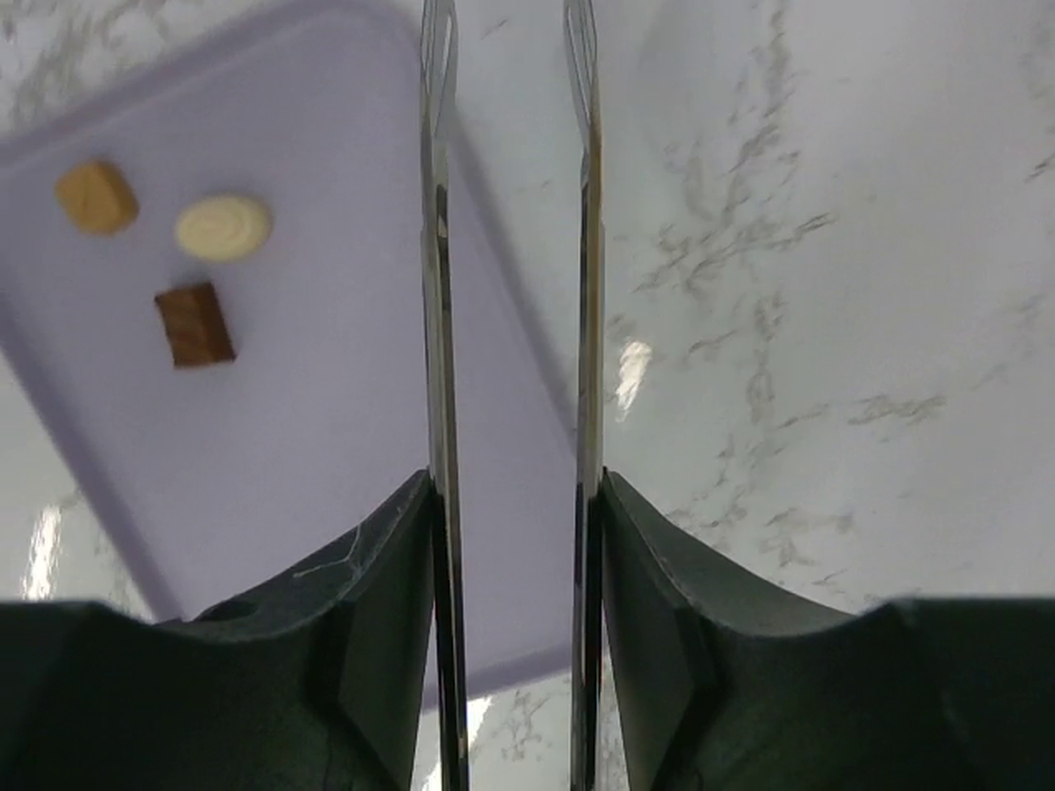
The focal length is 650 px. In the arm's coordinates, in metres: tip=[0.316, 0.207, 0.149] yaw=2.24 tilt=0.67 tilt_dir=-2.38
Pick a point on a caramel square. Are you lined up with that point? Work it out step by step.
Caramel square: pixel (96, 198)
Going straight down, the gripper lands at: (541, 384)
Error right in the picture ≈ -0.184 m
Error up in the picture ≈ 0.080 m
Picture right, in the arm's axes = (cos(yaw), sin(yaw)) = (cos(2.24), sin(2.24)) = (-0.620, 0.784)
Picture up, in the arm's axes = (-sin(yaw), cos(yaw)) = (-0.784, -0.620)
Move = error right * picture right + error up * picture up = -0.184 * (-0.620, 0.784) + 0.080 * (-0.784, -0.620) = (0.051, -0.194) m
Target = tip + move = (0.316, 0.207) + (0.051, -0.194) = (0.367, 0.013) m
Distance to move = sqrt(0.051^2 + (-0.194)^2) = 0.201 m
Lined up (within 0.02 m)? 0.201 >= 0.02, so no
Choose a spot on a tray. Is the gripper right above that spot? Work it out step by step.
Tray: pixel (218, 473)
Going straight down, the gripper lands at: (541, 384)
Error right in the picture ≈ -0.152 m
Error up in the picture ≈ -0.043 m
Picture right, in the arm's axes = (cos(yaw), sin(yaw)) = (cos(2.24), sin(2.24)) = (-0.620, 0.784)
Picture up, in the arm's axes = (-sin(yaw), cos(yaw)) = (-0.784, -0.620)
Move = error right * picture right + error up * picture up = -0.152 * (-0.620, 0.784) + (-0.043) * (-0.784, -0.620) = (0.128, -0.093) m
Target = tip + move = (0.316, 0.207) + (0.128, -0.093) = (0.444, 0.114) m
Distance to move = sqrt(0.128^2 + (-0.093)^2) = 0.158 m
Lined up (within 0.02 m)? 0.158 >= 0.02, so no
